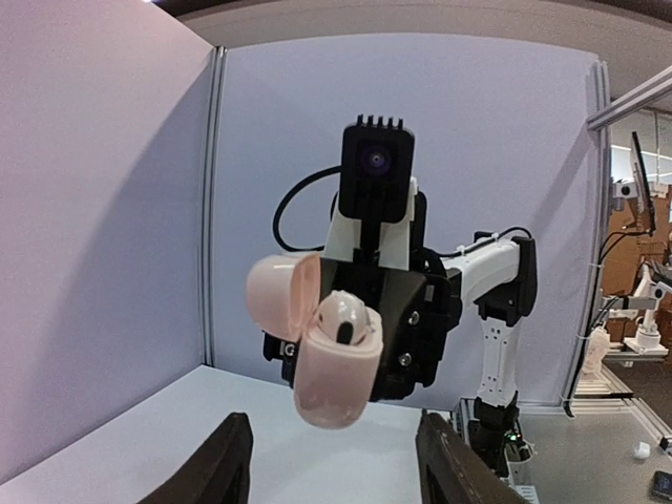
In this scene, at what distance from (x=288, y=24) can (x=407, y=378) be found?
2757mm

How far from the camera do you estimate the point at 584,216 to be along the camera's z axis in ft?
2.353

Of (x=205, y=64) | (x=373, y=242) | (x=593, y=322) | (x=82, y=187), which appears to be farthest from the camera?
(x=205, y=64)

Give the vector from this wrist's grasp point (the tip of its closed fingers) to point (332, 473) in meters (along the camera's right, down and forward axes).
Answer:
(-0.001, 0.360, 0.472)

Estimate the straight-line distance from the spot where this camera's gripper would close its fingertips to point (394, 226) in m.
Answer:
0.122

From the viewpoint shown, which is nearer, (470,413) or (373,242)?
(373,242)

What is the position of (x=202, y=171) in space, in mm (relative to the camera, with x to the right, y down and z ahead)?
(-369, -211, 950)

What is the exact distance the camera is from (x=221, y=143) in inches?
37.50

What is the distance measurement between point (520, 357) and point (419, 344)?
775mm

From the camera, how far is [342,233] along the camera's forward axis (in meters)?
0.196

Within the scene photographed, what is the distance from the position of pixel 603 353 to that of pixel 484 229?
2.229 feet

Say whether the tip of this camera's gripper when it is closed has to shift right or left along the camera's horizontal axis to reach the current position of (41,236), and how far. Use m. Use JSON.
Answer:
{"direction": "left", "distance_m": 0.504}

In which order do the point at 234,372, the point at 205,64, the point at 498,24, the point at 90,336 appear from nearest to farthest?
the point at 90,336, the point at 205,64, the point at 234,372, the point at 498,24

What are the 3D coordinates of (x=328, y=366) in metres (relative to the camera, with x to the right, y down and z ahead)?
(-0.001, 0.027, 0.076)

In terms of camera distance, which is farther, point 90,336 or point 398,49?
point 398,49

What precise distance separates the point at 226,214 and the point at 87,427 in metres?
0.658

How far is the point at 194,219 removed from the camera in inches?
37.14

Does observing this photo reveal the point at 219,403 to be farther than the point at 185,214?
No

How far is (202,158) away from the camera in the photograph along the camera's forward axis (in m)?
0.944

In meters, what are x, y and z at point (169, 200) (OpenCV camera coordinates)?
(-0.409, -0.117, 0.830)

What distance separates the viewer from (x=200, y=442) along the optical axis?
23.95 inches

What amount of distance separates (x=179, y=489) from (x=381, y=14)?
267.6 cm

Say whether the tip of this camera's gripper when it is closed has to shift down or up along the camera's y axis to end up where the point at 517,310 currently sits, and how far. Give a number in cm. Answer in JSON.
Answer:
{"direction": "down", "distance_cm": 4.1}

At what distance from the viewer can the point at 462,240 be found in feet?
2.643

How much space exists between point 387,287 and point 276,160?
799 mm

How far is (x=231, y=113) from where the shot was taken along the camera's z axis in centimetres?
93.5

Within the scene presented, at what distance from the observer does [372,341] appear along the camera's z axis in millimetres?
82
